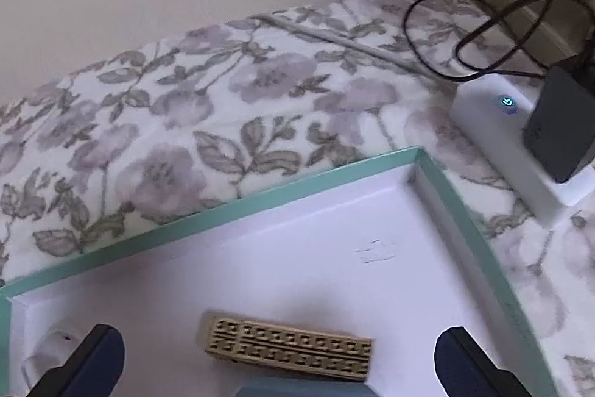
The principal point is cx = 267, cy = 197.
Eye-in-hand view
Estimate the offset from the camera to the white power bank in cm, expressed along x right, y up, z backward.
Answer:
(14.7, 5.6, -20.2)
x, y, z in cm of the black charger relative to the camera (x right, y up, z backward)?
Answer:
(15.4, 5.1, -14.8)
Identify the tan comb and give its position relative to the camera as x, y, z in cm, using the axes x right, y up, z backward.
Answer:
(0.6, -6.3, -16.7)
